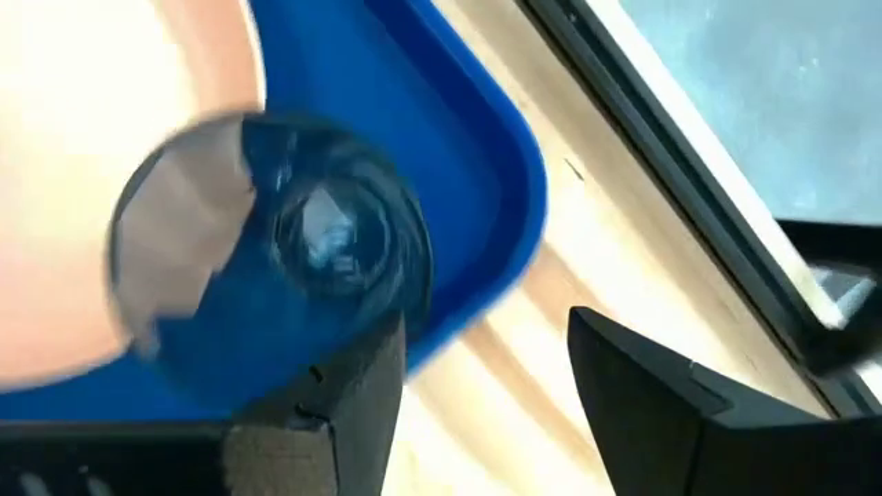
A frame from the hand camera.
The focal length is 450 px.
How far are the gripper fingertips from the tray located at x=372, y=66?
0.165 m
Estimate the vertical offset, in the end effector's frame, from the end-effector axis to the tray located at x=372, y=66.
0.063 m up
